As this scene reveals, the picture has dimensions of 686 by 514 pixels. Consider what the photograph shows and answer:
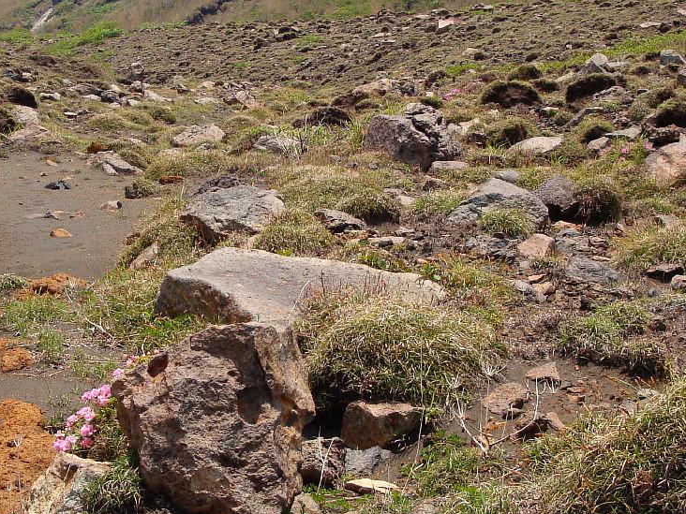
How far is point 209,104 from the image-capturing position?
24487 mm

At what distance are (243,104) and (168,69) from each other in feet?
32.9

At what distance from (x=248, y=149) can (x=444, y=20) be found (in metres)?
18.9

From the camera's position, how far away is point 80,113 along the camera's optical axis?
20.8m

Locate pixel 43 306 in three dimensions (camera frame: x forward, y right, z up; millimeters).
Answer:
(7932, -2900, -481)

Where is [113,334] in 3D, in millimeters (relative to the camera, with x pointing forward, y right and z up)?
(7285, -2022, -685)

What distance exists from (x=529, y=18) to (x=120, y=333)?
24.5m

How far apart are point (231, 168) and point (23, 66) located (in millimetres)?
17530

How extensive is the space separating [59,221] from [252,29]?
1149 inches

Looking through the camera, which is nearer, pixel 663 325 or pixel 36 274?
pixel 663 325

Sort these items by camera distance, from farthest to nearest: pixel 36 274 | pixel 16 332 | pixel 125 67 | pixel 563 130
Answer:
1. pixel 125 67
2. pixel 563 130
3. pixel 36 274
4. pixel 16 332

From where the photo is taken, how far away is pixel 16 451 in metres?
5.43

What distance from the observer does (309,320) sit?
603 centimetres

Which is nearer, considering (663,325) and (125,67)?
(663,325)

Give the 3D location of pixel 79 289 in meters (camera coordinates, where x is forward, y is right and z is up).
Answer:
(8.57, -2.75, -0.34)

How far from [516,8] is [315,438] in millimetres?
29251

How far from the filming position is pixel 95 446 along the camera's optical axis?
505 centimetres

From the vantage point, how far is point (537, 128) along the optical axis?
1428 centimetres

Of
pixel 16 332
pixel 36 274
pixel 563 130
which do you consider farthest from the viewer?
pixel 563 130

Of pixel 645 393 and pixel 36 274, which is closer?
pixel 645 393

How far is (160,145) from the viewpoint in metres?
18.2

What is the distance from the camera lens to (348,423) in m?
5.33

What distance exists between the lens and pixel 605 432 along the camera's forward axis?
414 centimetres
